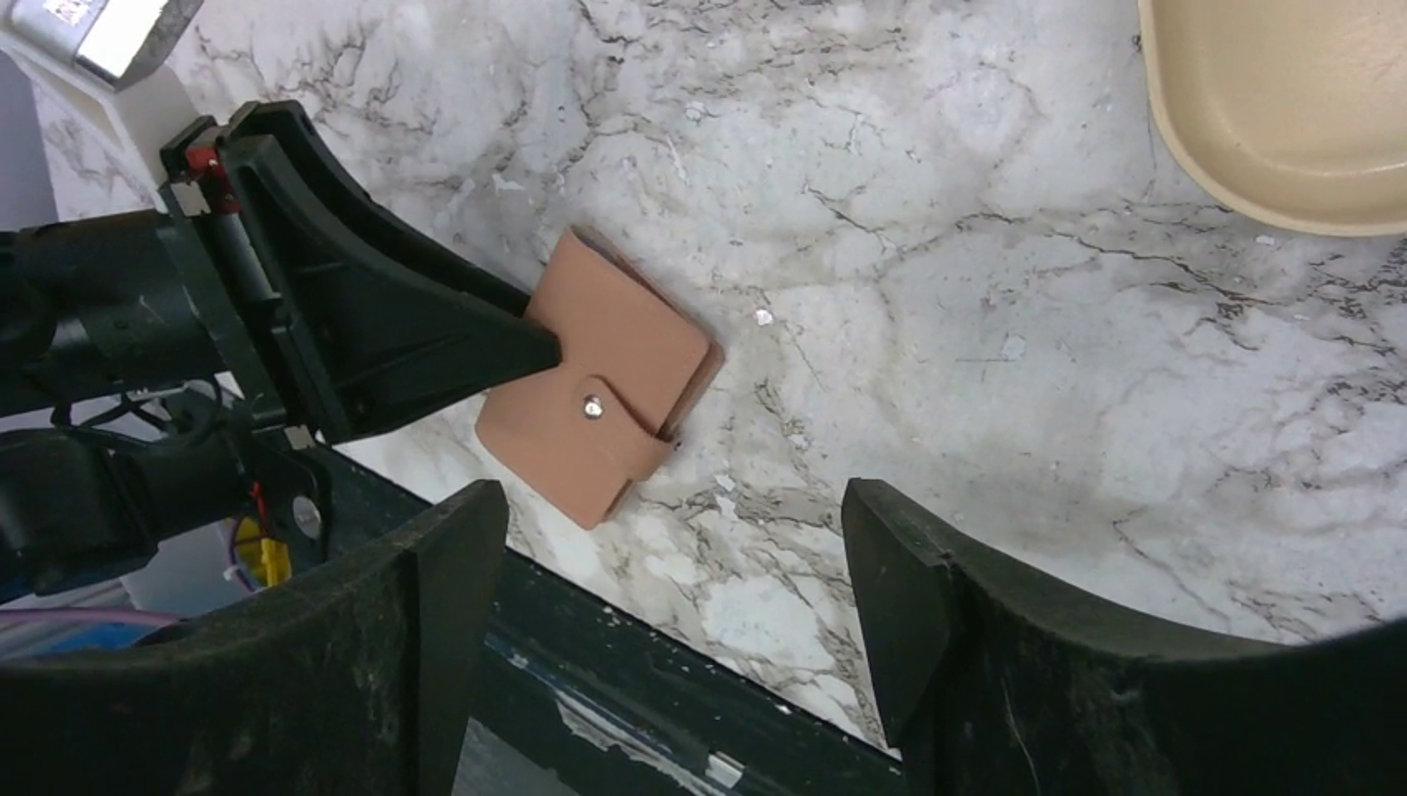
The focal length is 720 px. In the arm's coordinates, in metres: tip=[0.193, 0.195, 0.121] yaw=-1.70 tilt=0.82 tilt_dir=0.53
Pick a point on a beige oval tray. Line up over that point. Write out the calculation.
Beige oval tray: at (1276, 73)
Where the gripper would land: (866, 386)
Gap right in the picture ~ 0.096 m
Gap up in the picture ~ 0.086 m
Picture right, in the arm's axes = (cos(yaw), sin(yaw)) = (cos(-1.70), sin(-1.70)) = (-0.129, -0.992)
Picture up, in the arm's axes = (-sin(yaw), cos(yaw)) = (0.992, -0.129)
Move = gap right * picture right + gap up * picture up = 0.096 * (-0.129, -0.992) + 0.086 * (0.992, -0.129) = (0.073, -0.106) m
Goal = tip + move = (0.193, 0.195) + (0.073, -0.106) = (0.266, 0.089) m
Length of the move = sqrt(0.073**2 + (-0.106)**2) = 0.129 m
Lined up before the move (within 0.02 m)? 0.129 >= 0.02, so no
